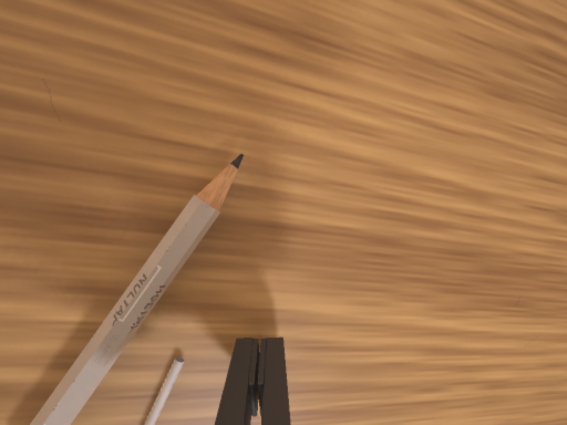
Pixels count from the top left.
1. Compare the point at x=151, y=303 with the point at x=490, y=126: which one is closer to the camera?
the point at x=151, y=303
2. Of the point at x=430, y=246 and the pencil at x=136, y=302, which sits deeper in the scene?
the point at x=430, y=246
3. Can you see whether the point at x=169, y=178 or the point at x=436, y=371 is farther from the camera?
the point at x=436, y=371
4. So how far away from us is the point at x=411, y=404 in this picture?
14.5 centimetres
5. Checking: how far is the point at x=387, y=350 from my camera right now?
13.6 centimetres
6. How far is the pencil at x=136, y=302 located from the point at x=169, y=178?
3.6 centimetres
